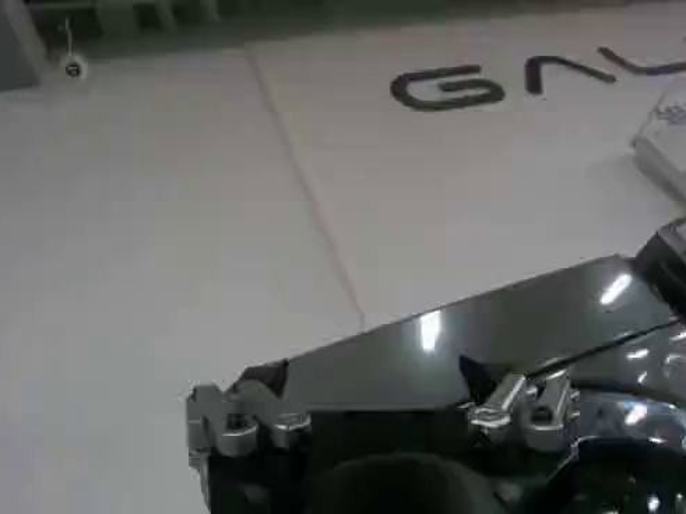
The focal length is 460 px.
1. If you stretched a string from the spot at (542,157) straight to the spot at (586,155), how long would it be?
That's roughly 22.1 centimeters.
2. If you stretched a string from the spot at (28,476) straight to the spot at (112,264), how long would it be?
That's roughly 69.0 centimeters.
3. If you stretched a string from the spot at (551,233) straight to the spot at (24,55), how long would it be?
That's roughly 253.0 centimeters.
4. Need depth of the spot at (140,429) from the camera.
126.2 centimeters.
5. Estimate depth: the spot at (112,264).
It's roughly 162.1 centimeters from the lens.
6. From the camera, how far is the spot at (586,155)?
Maybe 213.8 centimeters.
